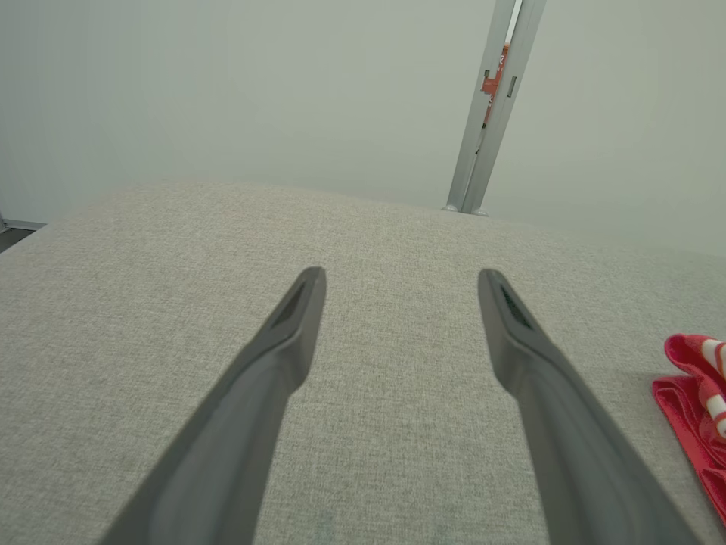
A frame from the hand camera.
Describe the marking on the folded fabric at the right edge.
It has white stripes on part of it.
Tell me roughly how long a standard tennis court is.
A standard tennis court is about 23.8 metres (78 feet) long.
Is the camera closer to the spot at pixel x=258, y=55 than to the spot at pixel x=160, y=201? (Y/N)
N.
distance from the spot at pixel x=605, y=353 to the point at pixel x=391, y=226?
219 millimeters.
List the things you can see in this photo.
Gripper fingers, fabric-like surface, red cloth, metal posts, pale wall
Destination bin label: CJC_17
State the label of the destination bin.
CJC_17
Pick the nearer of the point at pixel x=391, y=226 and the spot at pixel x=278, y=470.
The spot at pixel x=278, y=470.
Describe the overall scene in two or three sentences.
Two grey gripper fingers reach over a wide, mostly empty surface. A piece of folded cloth lies at the right edge. Behind the surface is a pale wall or panel with upright metal framing.
